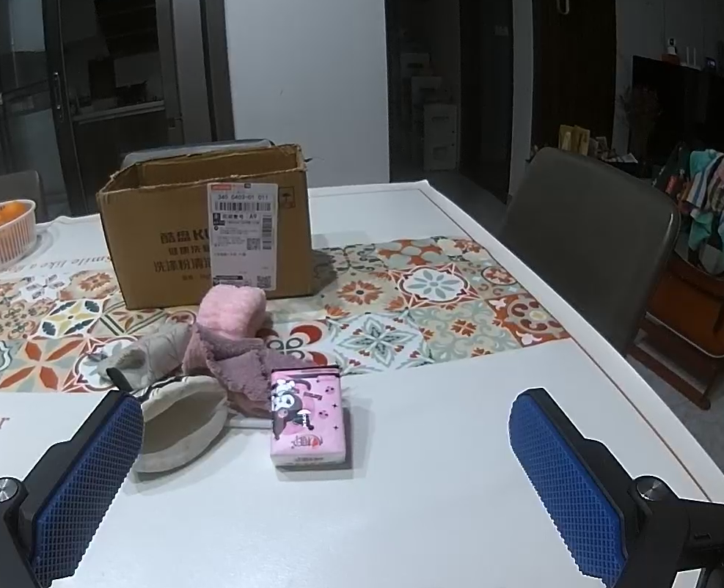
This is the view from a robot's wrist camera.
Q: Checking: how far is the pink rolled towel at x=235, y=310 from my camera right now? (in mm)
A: Approx. 402mm.
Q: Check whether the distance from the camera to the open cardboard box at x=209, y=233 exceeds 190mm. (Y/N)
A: Y.
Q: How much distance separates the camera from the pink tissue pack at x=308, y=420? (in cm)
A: Approx. 30.4cm.
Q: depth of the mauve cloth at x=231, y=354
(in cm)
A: Approx. 36.4cm.
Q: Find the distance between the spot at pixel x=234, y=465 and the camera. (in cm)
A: Approx. 30.5cm.
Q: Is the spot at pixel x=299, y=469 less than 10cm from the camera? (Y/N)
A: N.
